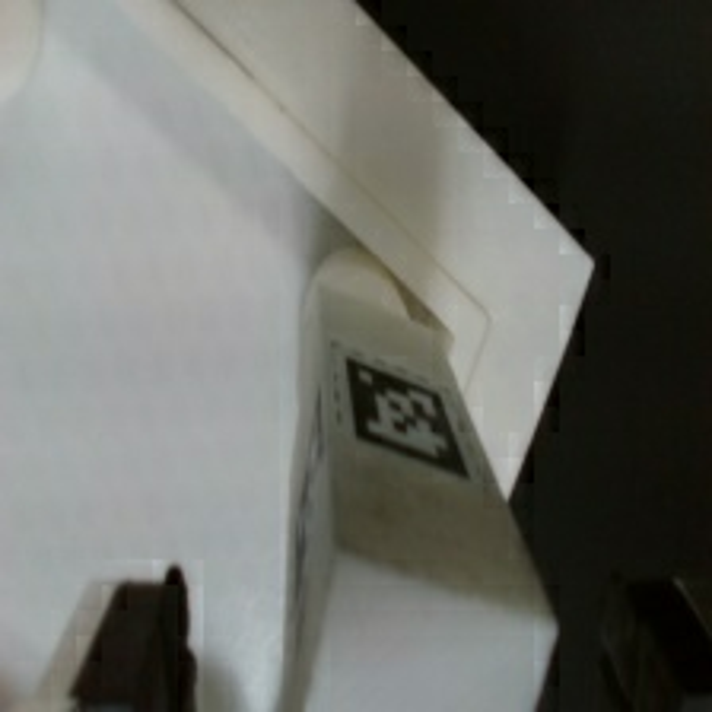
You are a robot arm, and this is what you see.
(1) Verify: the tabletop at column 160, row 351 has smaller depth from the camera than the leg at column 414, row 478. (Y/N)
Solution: N
